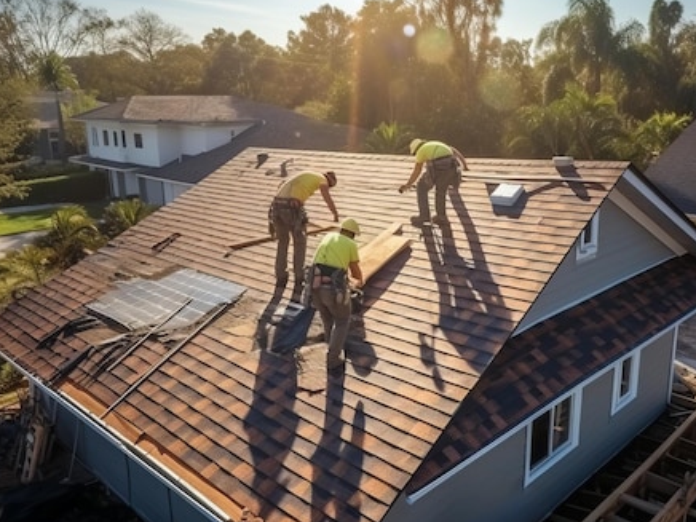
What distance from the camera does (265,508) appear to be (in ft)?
20.4

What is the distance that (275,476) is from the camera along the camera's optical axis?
6.52 metres

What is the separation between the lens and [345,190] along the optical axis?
13.1 metres

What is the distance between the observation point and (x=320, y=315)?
8801mm

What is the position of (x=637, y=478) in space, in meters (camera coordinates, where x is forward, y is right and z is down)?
(9.32, 4.69, 3.52)

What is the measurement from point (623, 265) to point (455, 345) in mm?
5214

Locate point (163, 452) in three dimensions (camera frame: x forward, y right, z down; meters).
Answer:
(7.62, -2.24, 2.35)

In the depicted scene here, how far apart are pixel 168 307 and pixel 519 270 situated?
616cm

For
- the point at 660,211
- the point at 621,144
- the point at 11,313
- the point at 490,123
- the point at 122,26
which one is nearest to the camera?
the point at 660,211

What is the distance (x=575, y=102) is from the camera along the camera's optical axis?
30452mm

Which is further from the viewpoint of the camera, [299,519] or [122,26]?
[122,26]

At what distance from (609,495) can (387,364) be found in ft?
16.4

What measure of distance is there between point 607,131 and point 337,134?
55.6ft

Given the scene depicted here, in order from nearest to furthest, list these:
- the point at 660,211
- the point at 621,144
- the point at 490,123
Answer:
1. the point at 660,211
2. the point at 621,144
3. the point at 490,123

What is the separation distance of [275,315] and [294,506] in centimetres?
384

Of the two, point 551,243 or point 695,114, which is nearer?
point 551,243

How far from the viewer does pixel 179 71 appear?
68.7 m

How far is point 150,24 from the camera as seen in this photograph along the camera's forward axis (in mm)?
73279

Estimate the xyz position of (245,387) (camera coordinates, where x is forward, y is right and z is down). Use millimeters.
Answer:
(8077, -1337, 1660)

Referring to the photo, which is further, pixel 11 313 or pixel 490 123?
pixel 490 123

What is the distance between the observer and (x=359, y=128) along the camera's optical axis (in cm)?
4370

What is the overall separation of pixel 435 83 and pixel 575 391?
1500 inches

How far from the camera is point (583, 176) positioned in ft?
31.7
